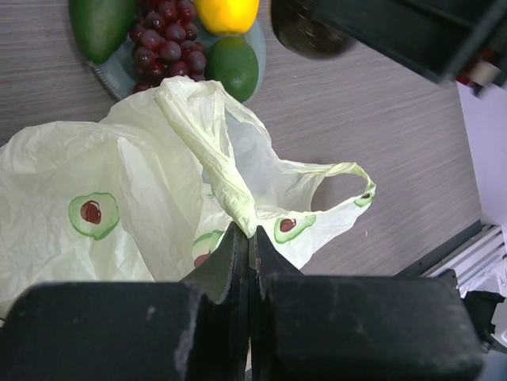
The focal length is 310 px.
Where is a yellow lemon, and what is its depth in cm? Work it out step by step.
Location: (223, 16)
Edges: (199, 17), (255, 17)
Size in the image = 255 - 199 = 56 px
Real size ≈ 6.6 cm
Depth = focal length * real size / size in the image = 310 * 6.6 / 56 = 36.5 cm
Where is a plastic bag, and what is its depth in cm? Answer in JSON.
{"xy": [129, 196], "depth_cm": 21.6}
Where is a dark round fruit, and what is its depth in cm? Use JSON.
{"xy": [175, 32], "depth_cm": 32.0}
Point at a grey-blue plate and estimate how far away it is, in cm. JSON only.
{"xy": [115, 71], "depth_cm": 33.7}
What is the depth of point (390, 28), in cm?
14.6
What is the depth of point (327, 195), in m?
0.487
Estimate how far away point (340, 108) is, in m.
0.502
